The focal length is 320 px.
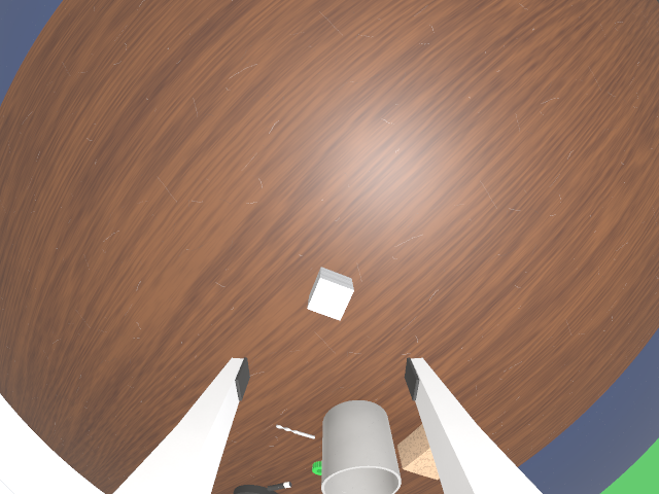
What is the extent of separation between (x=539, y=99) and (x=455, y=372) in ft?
1.148

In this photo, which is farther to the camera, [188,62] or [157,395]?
[157,395]

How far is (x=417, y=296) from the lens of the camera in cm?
33.5

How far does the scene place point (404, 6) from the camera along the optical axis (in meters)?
0.259

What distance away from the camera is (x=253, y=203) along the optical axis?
31.1 centimetres

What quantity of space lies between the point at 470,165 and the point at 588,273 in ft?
0.800

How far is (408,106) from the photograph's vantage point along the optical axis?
0.942ft

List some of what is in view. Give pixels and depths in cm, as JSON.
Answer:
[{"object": "box", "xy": [417, 454], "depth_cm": 34.7}, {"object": "battery", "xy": [279, 486], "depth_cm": 41.1}, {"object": "gear", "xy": [317, 467], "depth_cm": 39.2}, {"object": "cube", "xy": [331, 293], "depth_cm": 29.7}, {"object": "mug", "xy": [358, 447], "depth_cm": 29.2}]

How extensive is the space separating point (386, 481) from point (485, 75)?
47.8 cm

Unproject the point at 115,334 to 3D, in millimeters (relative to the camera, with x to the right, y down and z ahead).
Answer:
(-292, 120, 351)

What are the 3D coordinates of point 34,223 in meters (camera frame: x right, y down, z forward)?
(-0.426, -0.033, 0.313)

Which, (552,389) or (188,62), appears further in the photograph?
(552,389)

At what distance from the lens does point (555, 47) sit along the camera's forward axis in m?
0.261

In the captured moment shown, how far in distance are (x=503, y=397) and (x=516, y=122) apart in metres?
0.371

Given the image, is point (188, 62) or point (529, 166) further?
point (529, 166)

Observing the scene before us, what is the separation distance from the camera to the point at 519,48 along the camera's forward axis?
0.266 m

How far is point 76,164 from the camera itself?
29.6cm

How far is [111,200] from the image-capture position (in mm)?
308
